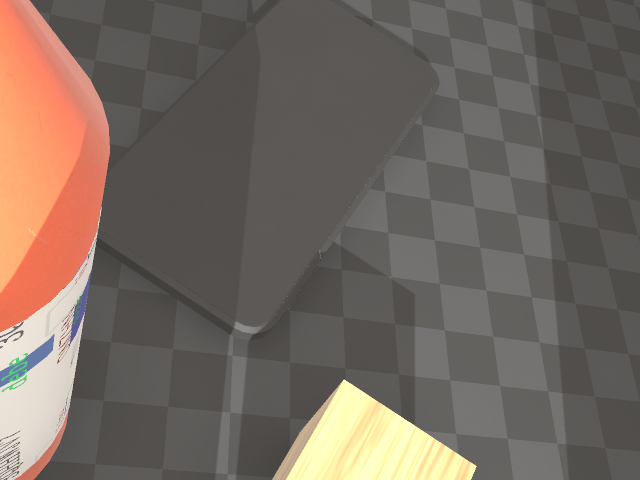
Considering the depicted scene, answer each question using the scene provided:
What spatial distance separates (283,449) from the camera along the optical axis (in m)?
0.25

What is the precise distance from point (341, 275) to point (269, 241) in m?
0.03

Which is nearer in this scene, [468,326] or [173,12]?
[468,326]

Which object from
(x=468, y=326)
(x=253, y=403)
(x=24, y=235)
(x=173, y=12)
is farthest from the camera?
(x=173, y=12)

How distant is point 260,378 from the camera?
0.26 meters

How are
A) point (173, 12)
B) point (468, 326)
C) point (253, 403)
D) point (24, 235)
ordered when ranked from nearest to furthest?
point (24, 235), point (253, 403), point (468, 326), point (173, 12)

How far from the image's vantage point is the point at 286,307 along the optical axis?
0.890ft

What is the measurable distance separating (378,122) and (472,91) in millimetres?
62

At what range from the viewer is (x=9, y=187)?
0.12 meters

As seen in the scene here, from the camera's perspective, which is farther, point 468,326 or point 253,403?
point 468,326

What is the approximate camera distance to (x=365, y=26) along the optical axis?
13.93 inches

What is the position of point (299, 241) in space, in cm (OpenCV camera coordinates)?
(-0.7, 0.1, 28.5)

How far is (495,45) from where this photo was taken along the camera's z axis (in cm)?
38.7

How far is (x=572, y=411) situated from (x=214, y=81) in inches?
6.92

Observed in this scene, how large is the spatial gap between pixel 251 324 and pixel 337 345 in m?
0.03

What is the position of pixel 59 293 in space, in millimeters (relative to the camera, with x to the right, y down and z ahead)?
(-45, 9, 145)

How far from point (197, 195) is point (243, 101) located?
0.05 metres

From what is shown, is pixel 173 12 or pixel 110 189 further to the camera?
pixel 173 12

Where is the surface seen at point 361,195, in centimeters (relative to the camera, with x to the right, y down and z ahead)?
(1.5, -1.6, 30.5)

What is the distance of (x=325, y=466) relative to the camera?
0.21m

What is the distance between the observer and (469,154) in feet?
1.13

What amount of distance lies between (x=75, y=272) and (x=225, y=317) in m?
0.12

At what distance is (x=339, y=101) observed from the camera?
32.6 centimetres
